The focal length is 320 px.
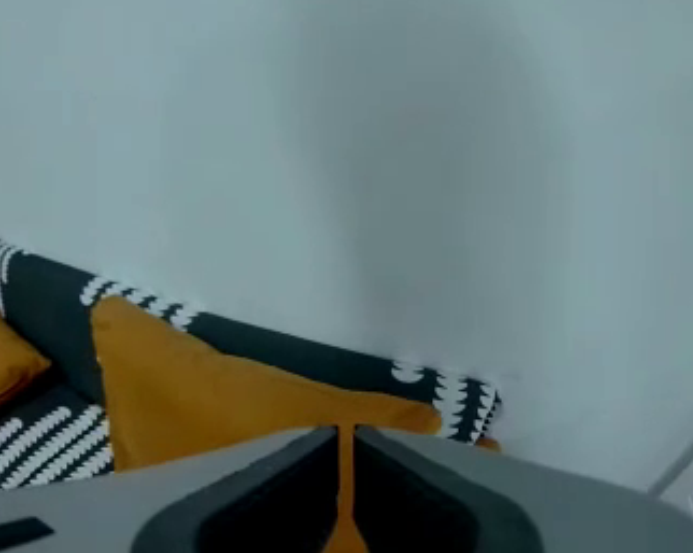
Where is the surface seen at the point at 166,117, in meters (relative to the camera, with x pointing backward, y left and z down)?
(-0.413, 0.266, -0.234)

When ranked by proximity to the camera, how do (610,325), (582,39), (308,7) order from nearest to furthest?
(582,39)
(308,7)
(610,325)

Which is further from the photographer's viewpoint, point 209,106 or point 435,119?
point 209,106

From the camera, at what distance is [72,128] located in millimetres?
472

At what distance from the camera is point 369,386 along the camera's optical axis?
1.451 feet

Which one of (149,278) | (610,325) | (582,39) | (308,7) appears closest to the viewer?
(582,39)

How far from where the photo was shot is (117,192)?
19.68 inches

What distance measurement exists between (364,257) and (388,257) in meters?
0.031

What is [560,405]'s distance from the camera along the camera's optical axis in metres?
0.421

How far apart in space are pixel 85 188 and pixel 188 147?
301 mm

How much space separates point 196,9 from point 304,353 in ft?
1.670

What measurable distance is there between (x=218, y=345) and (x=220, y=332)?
0.022 metres

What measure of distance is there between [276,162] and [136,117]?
10.38 inches

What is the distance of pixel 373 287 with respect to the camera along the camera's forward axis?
0.431 meters

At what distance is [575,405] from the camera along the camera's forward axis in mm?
415

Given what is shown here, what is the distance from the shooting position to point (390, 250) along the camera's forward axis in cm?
40.4

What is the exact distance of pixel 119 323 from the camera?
367 millimetres

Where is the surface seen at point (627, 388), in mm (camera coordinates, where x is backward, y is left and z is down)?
(-378, -411, 167)

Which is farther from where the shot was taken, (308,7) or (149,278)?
(149,278)

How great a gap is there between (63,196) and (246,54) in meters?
0.536

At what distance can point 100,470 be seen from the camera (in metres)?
0.490

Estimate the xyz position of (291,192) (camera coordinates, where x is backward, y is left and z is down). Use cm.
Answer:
(-40.9, 7.1, -10.9)

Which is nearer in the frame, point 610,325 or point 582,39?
point 582,39
